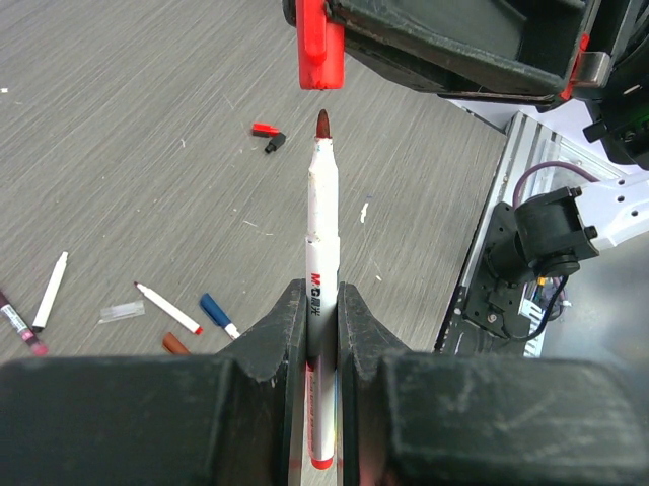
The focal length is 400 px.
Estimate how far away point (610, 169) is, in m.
0.690
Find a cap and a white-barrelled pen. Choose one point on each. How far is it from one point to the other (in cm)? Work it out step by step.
Cap: at (319, 46), depth ≈ 9.1 cm
White-barrelled pen: at (322, 233), depth ≈ 11.2 cm
Gap across the image ≈ 4.2 cm
Depth gap = 11.2 - 9.1 = 2.1 cm
Distance = sqrt(gap across the image^2 + depth gap^2) = sqrt(4.2^2 + 2.1^2) = 4.7 cm
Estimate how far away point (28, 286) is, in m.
0.391
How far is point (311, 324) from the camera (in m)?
0.124
